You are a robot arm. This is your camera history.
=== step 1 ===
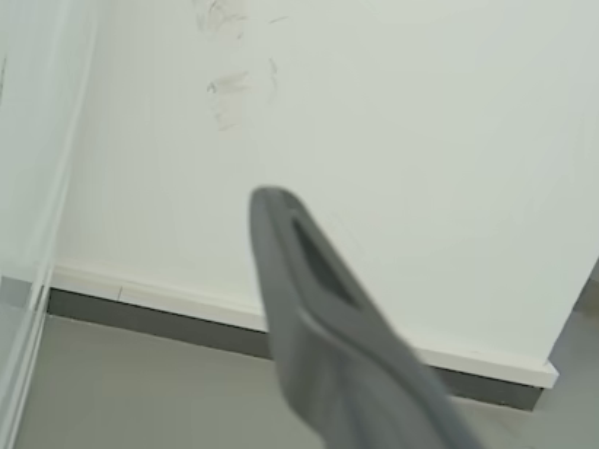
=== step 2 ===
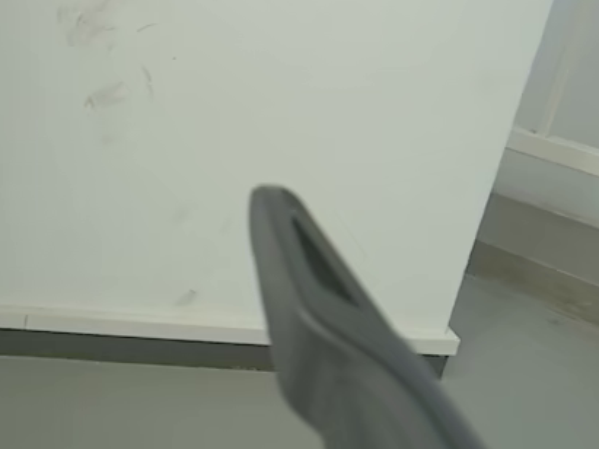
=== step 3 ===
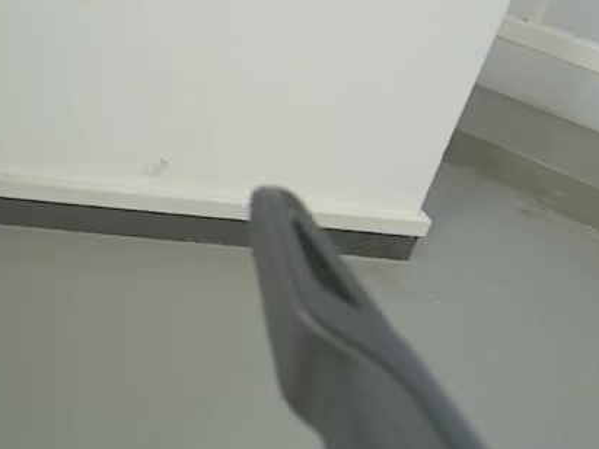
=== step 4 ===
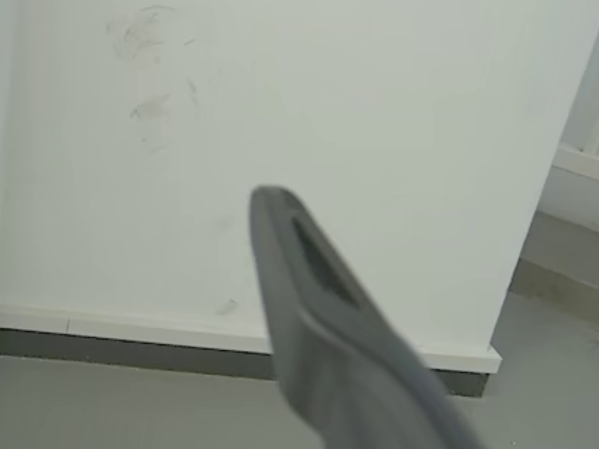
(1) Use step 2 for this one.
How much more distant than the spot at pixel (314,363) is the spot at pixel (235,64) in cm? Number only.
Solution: 77.7
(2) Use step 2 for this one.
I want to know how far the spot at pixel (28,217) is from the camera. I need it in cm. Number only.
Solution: 87.8
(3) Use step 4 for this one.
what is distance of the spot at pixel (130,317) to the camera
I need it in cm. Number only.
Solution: 98.9
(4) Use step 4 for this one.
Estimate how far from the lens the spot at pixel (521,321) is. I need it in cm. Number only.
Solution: 138.3
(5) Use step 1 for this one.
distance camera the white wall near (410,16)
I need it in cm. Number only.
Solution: 88.1
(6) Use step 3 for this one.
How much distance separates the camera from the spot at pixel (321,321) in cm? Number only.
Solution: 9.1
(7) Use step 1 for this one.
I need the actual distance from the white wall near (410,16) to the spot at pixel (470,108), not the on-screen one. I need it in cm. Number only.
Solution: 13.8
